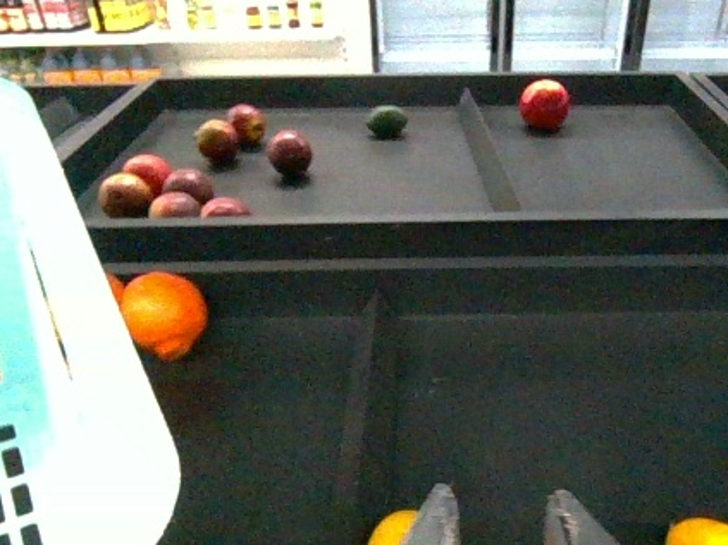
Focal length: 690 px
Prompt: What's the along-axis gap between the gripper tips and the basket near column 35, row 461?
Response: Approximately 24.2 cm.

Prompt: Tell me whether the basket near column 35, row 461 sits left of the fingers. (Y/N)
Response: Y.

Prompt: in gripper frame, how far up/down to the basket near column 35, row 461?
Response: 18.5 cm down.

